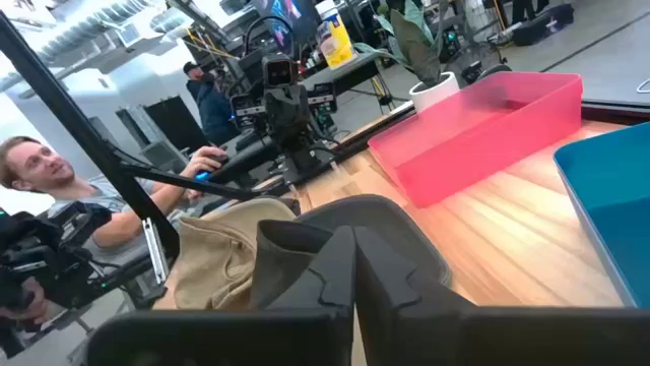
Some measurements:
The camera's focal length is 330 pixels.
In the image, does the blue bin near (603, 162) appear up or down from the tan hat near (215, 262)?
up
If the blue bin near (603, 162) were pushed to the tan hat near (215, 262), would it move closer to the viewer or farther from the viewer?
farther
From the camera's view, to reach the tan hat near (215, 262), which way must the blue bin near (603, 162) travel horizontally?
left
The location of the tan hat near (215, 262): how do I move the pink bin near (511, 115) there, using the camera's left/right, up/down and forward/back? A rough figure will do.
39 cm left, 20 cm down, 7 cm forward
